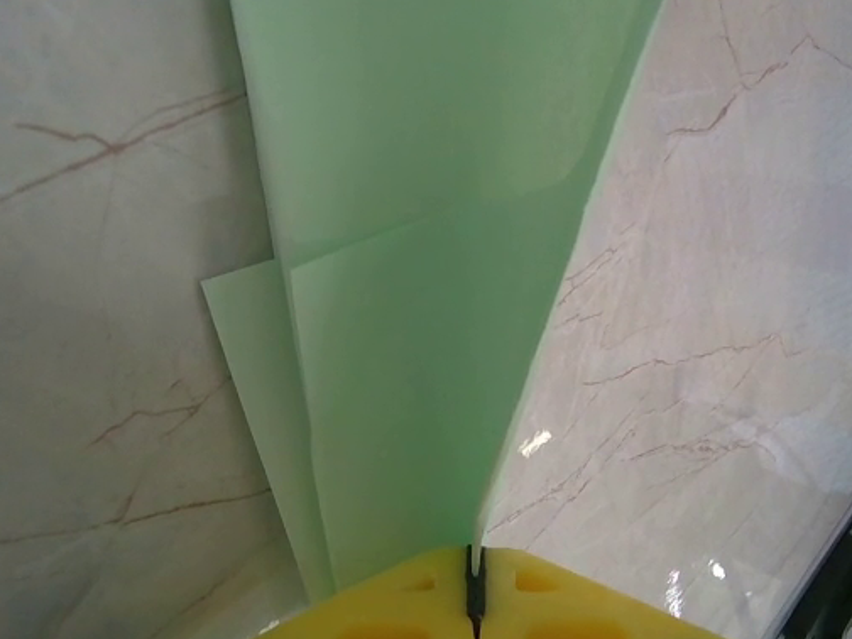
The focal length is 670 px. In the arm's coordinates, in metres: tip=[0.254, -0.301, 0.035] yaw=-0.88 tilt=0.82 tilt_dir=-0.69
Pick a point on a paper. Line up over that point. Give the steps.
Paper: pixel (431, 181)
Going straight down, the gripper lands at: (438, 562)
Gap right in the image ≈ 0.006 m
Gap up in the image ≈ 0.055 m
Image right, in the arm's axes = (cos(yaw), sin(yaw)) = (cos(-0.88), sin(-0.88)) = (0.637, -0.771)
Image up, in the arm's axes = (-sin(yaw), cos(yaw)) = (0.771, 0.637)
Move = gap right * image right + gap up * image up = 0.006 * (0.637, -0.771) + 0.055 * (0.771, 0.637) = (0.046, 0.030) m
New position = tip + move = (0.254, -0.301) + (0.046, 0.030) = (0.300, -0.271) m
Distance to move = sqrt(0.046^2 + 0.030^2) = 0.055 m
Already lined up (within 0.02 m)? 0.055 >= 0.02, so no
